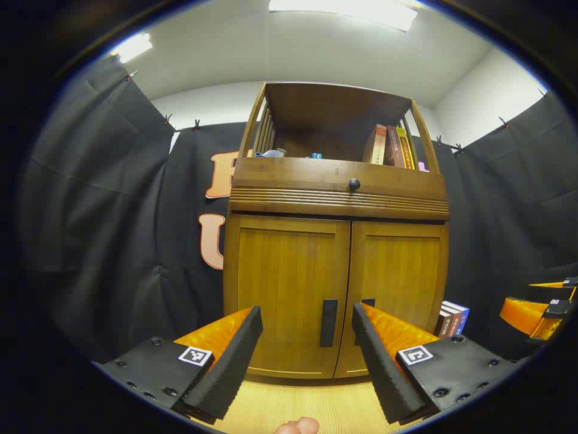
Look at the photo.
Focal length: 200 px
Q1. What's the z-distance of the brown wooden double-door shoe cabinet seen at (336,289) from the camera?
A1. It's 0.396 metres away.

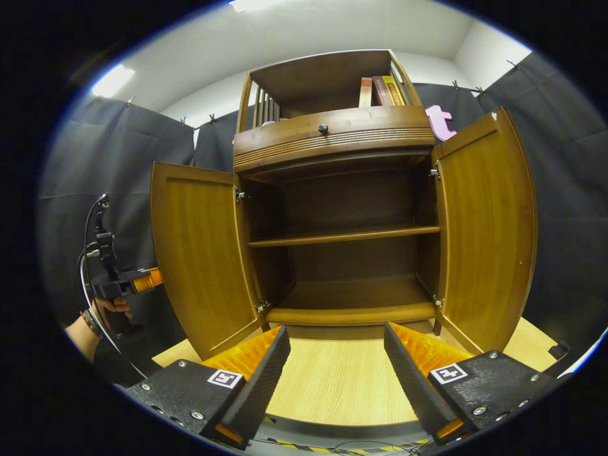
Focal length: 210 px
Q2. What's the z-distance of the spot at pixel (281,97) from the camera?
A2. It's 0.863 metres away.

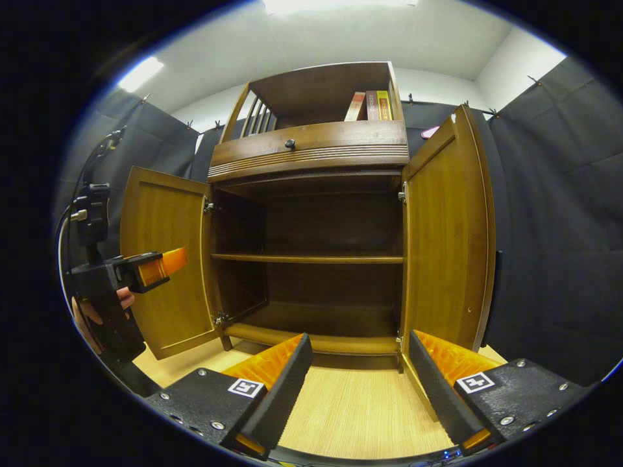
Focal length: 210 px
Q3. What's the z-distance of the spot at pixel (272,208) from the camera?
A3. It's 0.975 metres away.

